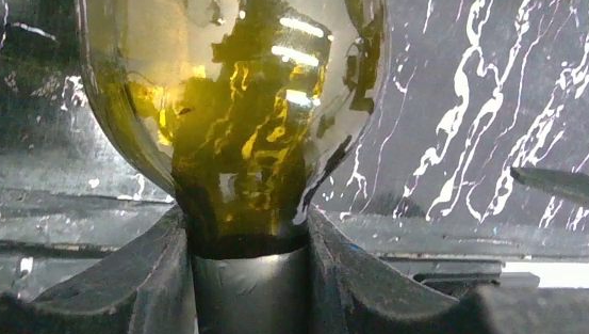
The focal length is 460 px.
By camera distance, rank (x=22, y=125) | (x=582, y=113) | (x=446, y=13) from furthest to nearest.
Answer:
(x=582, y=113) → (x=446, y=13) → (x=22, y=125)

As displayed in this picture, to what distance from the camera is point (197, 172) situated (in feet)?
0.32

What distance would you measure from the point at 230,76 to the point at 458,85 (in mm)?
284

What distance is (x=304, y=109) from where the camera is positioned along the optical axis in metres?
0.10

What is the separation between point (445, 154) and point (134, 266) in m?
0.31

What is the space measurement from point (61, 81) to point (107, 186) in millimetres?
57

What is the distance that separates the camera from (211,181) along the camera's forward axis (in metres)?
0.10

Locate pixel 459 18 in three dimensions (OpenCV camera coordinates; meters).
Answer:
(0.110, -0.099, 0.314)

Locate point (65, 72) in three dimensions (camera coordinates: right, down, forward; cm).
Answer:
(-10.1, -4.2, 19.5)

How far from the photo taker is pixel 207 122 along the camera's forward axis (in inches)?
3.62

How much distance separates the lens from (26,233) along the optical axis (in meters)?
0.22

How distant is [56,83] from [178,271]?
13.7cm

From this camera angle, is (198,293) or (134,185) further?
(134,185)

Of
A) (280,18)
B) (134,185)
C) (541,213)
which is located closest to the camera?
(280,18)

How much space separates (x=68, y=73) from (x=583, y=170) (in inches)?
19.41

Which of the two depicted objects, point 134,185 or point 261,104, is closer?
point 261,104

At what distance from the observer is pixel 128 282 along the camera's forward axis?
80 mm

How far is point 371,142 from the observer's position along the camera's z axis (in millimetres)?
312

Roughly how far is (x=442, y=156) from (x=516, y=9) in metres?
0.12

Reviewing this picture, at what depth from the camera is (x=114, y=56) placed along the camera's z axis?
9.2 centimetres

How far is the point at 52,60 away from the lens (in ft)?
0.62

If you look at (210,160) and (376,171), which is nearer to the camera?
(210,160)

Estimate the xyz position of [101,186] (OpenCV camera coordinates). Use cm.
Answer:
(-9.6, 1.0, 22.3)
